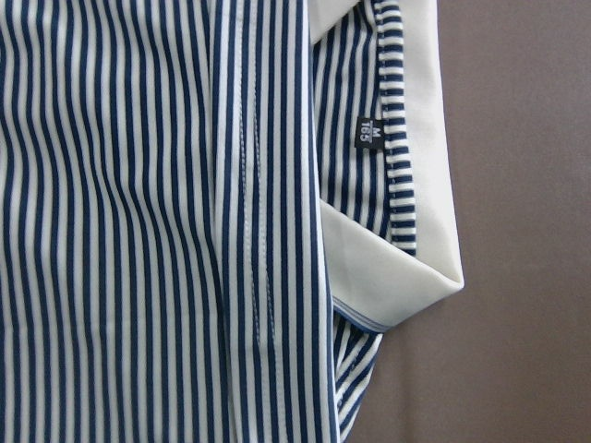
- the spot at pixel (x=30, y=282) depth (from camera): 0.184 meters
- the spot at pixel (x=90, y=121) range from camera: 0.187 meters
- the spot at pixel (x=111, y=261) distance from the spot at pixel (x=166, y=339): 0.042 meters
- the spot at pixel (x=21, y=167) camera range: 0.189 meters
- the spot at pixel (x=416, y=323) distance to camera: 0.198 meters
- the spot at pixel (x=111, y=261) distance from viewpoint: 0.188 meters
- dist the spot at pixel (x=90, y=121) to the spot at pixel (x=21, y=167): 0.037 meters
